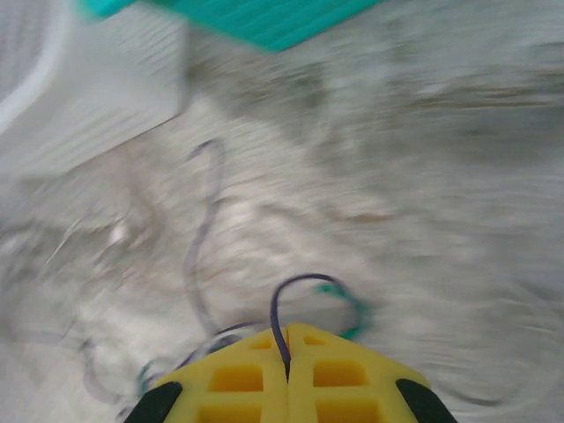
1. What depth does the camera see the teal basket near (264, 18) at, in inches? No need to be exact.
7 inches
2. Check: the spot at pixel (168, 130) nearer than 6.8 inches to camera? Yes or no?
No
3. From where the camera stands, is the spot at pixel (478, 133) or the spot at pixel (263, 329) closer?
The spot at pixel (478, 133)
4. Say whether the spot at pixel (99, 18) is located less than 10 inches from the camera that shot this. Yes or no?
Yes
5. camera to the spot at pixel (31, 125) longer than camera to the spot at pixel (140, 141)? Yes or no?
No
6. Work out how far the spot at pixel (528, 53) is from the camera's viewpoint. (in inches) No need to be exact.
6 inches
7. The spot at pixel (99, 18) from the teal basket near (264, 18), distance, in inches? No need to be exact.
3 inches
